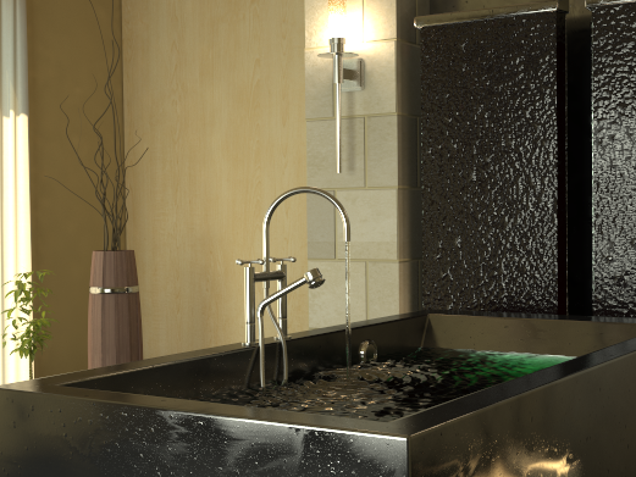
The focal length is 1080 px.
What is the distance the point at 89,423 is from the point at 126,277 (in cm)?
250

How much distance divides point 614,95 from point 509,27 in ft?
1.68

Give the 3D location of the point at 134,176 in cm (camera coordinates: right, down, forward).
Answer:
(-98, -33, 579)

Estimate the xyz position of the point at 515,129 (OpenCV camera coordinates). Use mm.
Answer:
(778, -427, 4276)

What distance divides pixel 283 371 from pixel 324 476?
127 centimetres

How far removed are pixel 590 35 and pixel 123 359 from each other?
2383 millimetres

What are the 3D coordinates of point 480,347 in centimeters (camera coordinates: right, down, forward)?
(57, 39, 383)

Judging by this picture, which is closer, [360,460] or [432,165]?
[360,460]

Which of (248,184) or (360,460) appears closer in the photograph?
(360,460)

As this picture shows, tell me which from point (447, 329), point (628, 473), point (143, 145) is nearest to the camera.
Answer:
point (628, 473)

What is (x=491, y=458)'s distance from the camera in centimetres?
212

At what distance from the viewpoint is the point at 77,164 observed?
218 inches

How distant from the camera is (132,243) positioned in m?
5.82

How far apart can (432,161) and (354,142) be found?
1.24ft

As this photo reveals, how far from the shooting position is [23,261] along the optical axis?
17.1ft

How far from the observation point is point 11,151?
16.9 ft

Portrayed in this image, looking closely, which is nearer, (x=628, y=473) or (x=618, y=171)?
(x=628, y=473)

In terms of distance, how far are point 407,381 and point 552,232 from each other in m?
1.30

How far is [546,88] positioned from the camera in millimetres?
4201

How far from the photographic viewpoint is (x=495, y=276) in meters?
4.34

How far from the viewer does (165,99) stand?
5.66m

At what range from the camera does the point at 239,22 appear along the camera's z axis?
17.7 ft

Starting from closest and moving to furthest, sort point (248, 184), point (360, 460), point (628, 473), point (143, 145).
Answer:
point (360, 460) → point (628, 473) → point (248, 184) → point (143, 145)
